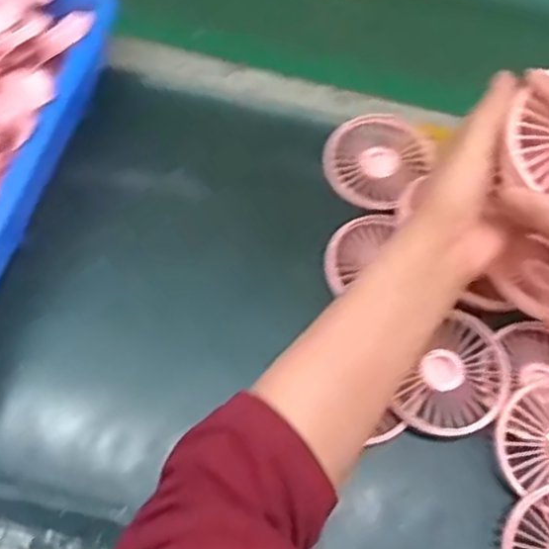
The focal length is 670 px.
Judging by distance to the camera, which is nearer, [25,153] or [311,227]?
[25,153]

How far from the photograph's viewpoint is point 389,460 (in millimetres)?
482

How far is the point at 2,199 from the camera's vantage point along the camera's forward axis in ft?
1.545

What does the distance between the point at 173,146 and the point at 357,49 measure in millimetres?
233

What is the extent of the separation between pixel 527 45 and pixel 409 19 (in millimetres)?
118

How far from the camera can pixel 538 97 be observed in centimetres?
39.5

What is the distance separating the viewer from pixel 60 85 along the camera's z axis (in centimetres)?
49.1

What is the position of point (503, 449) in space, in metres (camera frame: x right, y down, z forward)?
(0.154, 0.117, 0.465)

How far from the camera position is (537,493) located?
1.492ft

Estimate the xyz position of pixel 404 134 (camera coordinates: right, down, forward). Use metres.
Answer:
(0.111, -0.121, 0.567)

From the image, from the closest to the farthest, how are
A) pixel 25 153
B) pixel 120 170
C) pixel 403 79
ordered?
pixel 25 153
pixel 120 170
pixel 403 79

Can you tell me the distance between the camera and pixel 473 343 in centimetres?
49.8

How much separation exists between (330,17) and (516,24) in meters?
0.182

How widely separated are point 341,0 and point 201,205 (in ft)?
0.886

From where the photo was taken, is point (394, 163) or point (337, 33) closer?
point (394, 163)

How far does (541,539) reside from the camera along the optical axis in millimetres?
449

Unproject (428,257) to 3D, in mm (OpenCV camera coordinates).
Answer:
(92, -11, 399)

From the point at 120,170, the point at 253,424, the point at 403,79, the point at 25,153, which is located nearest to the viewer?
the point at 253,424

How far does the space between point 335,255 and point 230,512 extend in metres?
0.220

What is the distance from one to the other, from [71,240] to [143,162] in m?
0.086

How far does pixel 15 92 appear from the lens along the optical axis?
1.601 feet

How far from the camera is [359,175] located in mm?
554

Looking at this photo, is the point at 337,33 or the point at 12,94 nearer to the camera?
the point at 12,94
